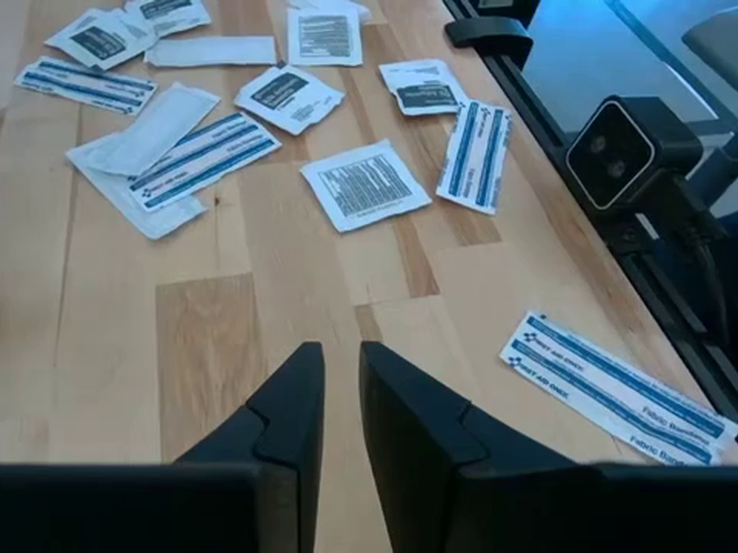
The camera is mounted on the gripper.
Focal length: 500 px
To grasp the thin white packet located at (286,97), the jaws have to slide left.
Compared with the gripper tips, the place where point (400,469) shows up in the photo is lower.
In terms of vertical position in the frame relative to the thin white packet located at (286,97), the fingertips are further down.
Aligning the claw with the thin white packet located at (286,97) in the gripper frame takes 1 inch left and 2 inches up.
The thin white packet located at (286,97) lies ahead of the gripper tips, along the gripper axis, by 9 inches.
